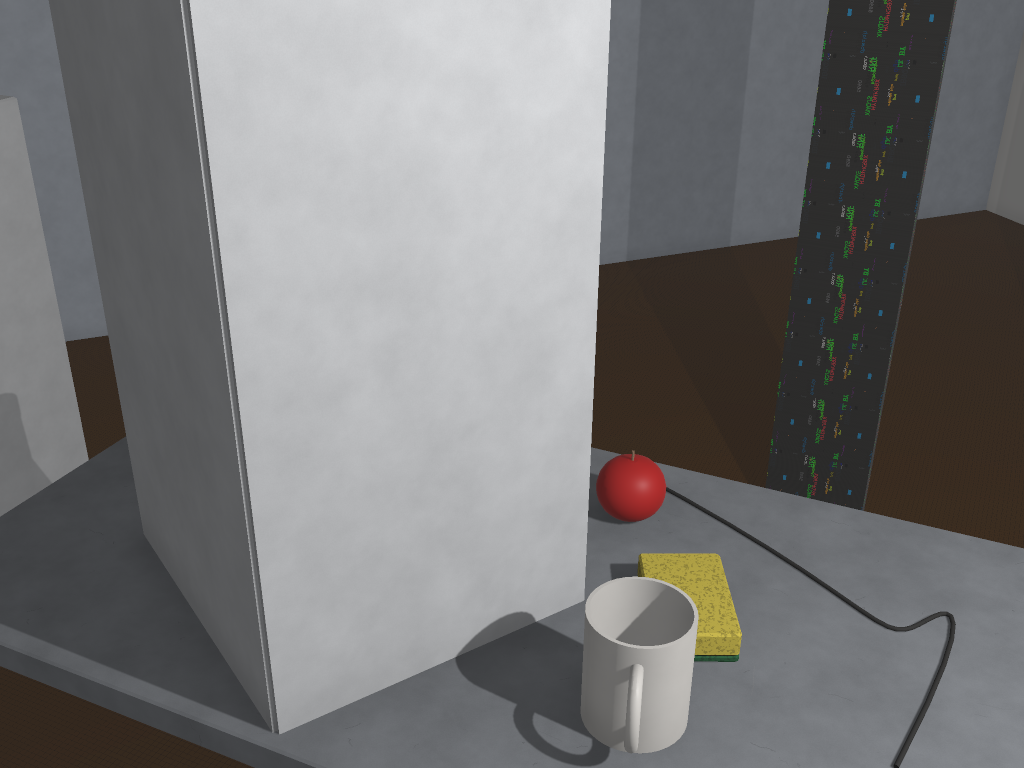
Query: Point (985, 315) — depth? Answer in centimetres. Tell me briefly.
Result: The picture puts point (985, 315) at a depth of 366.1 cm.
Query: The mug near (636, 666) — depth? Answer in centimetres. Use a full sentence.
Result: From the viewpoint of this photo, the mug near (636, 666) is 77.6 cm away.
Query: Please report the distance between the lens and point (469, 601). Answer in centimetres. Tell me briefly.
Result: The z-distance from the camera to point (469, 601) is 89.6 cm.
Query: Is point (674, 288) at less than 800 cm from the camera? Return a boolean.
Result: True
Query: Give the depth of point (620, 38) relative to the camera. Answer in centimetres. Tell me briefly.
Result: The z-distance from the camera to point (620, 38) is 370.2 cm.
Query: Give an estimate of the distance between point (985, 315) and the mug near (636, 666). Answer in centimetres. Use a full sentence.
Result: In the real scene, point (985, 315) and the mug near (636, 666) are separated by 327.6 cm, point to point.
